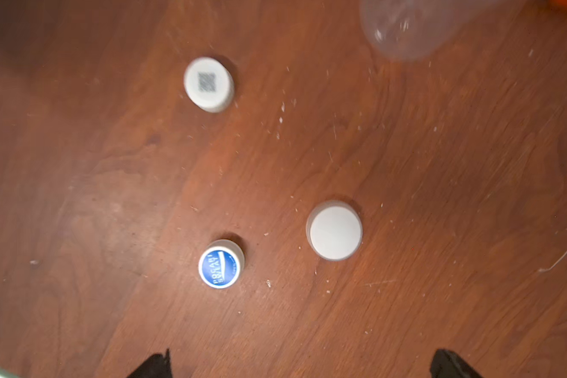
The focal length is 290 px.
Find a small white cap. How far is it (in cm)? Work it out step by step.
Position in the image: (208, 80)
Opposite edges: (195, 103), (223, 66)
Apparent span = sqrt((223 - 195)^2 + (103 - 66)^2) = 46 px
Physical span ≈ 2.9 cm
Distance = focal length * physical span / apparent span = 290 * 2.9 / 46 = 18.3 cm
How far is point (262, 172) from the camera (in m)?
0.210
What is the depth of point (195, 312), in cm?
22.4
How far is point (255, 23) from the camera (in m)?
0.196
